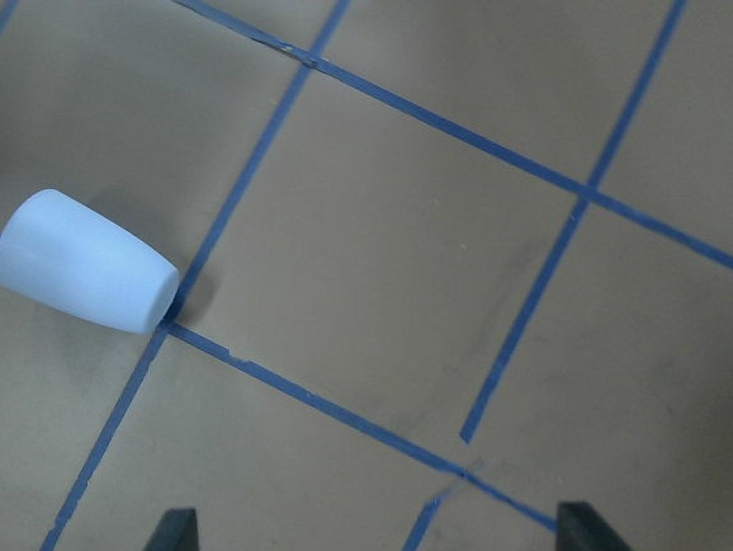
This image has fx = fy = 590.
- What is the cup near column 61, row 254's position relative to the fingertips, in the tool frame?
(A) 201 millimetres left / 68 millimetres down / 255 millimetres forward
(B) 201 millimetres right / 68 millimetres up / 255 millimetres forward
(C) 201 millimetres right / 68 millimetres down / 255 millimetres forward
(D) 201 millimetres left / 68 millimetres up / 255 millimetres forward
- (D) 201 millimetres left / 68 millimetres up / 255 millimetres forward
